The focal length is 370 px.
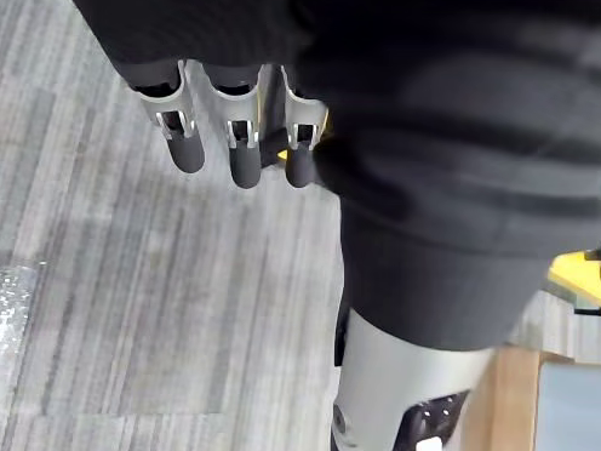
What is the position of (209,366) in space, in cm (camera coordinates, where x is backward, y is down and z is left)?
(-67.8, 26.0, 16.8)

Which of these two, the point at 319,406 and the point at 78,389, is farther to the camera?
the point at 319,406

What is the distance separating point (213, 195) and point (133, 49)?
0.643m

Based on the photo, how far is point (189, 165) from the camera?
17.4 centimetres

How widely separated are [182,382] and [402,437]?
65.8 centimetres

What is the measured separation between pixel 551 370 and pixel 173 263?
3.460ft

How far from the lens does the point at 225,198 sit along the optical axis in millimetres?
725

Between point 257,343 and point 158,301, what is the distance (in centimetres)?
21.9

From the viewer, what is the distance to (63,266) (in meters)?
0.559

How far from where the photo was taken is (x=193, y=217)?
682 mm

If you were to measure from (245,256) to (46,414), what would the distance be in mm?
384

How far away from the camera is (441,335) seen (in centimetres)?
6.1

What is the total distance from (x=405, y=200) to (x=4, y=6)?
0.730 m

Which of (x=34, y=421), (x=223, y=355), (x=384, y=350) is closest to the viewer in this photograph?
(x=384, y=350)

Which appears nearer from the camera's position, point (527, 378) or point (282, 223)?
point (282, 223)

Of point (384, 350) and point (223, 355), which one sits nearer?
point (384, 350)

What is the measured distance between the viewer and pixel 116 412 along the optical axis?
0.584 metres

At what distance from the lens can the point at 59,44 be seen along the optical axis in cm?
58.2

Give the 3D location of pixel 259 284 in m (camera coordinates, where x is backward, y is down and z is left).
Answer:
(-0.754, 0.121, 0.084)

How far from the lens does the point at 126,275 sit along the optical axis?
60.7 centimetres

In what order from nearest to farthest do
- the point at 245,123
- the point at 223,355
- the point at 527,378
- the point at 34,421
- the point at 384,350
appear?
the point at 384,350 < the point at 245,123 < the point at 34,421 < the point at 223,355 < the point at 527,378

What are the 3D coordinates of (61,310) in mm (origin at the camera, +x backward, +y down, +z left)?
(-552, 126, 350)

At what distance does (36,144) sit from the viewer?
55.4cm
